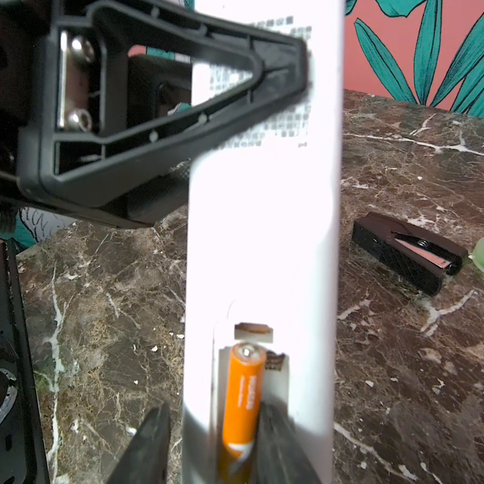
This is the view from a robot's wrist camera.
Q1. The black stapler at column 402, row 254, left or right of the fingertips, and how much?
A) 8 in left
B) 8 in right
A1. B)

Q2. Let me know the depth of the black stapler at column 402, row 254.
A) 25 in
B) 12 in
A2. B)

